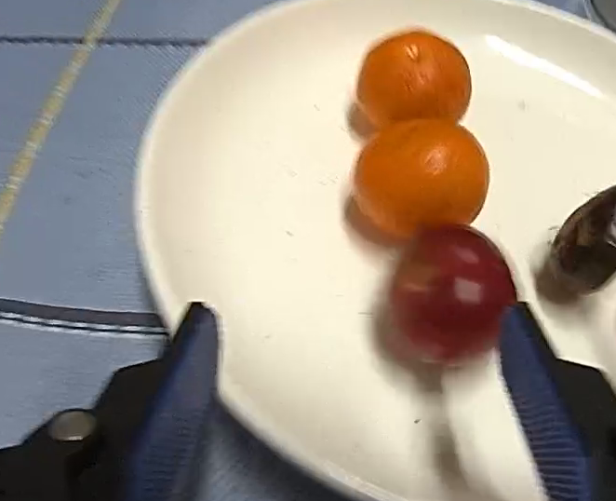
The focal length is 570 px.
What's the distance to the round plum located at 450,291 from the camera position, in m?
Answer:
0.146
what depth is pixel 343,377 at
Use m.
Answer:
0.168
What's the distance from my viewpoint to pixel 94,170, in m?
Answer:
0.227
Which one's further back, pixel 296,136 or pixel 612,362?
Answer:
pixel 296,136
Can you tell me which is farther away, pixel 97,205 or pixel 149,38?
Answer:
pixel 149,38
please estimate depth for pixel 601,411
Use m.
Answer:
0.082
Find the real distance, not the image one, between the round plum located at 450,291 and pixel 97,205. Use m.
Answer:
0.141
